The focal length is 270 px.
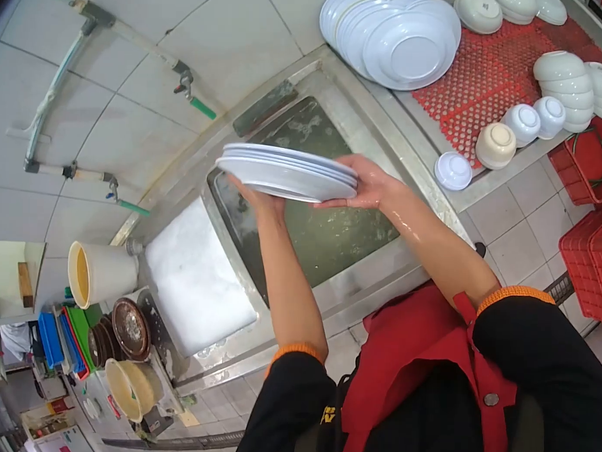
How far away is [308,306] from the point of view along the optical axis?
42.8cm

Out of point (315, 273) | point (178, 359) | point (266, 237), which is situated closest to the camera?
point (266, 237)

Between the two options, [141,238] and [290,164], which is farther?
[141,238]

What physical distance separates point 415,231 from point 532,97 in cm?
58.9

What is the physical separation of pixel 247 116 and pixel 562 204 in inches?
66.42

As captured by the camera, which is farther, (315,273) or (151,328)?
(151,328)

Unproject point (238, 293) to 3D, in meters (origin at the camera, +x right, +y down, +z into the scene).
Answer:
(-0.196, 0.205, 0.791)

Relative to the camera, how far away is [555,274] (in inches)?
38.37

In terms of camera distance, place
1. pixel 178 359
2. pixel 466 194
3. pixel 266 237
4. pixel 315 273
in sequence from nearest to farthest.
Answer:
pixel 266 237
pixel 466 194
pixel 315 273
pixel 178 359

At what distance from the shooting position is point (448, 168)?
52.4 cm

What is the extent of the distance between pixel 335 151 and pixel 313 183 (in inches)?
14.49

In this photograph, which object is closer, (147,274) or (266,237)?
(266,237)

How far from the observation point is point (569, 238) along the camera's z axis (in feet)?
2.915

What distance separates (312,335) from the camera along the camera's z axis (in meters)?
0.400

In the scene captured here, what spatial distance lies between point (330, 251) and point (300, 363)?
1.147 feet

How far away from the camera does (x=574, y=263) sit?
2.831 ft

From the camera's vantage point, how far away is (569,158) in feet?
2.701

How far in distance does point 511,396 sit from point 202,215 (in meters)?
0.895

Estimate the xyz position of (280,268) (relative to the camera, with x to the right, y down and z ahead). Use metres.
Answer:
(-0.036, 0.071, 0.447)

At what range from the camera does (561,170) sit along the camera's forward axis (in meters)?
0.958

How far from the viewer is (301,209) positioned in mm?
746

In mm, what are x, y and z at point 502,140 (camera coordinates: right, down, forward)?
(409, -186, 419)

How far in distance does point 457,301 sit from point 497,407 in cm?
20.2
